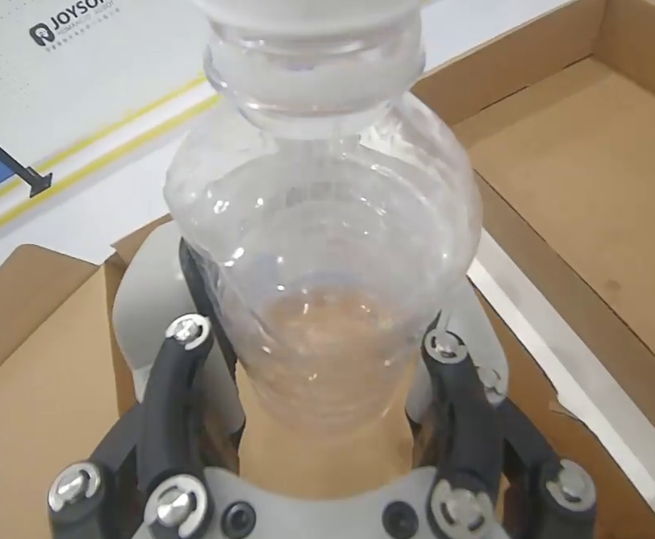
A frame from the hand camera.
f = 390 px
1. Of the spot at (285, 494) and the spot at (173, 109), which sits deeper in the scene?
The spot at (173, 109)
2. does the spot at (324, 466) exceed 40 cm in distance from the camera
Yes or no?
No
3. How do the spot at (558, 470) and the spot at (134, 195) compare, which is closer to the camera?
The spot at (558, 470)
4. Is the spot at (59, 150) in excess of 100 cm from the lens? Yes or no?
Yes
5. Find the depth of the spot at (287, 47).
Roughly 6.0 cm
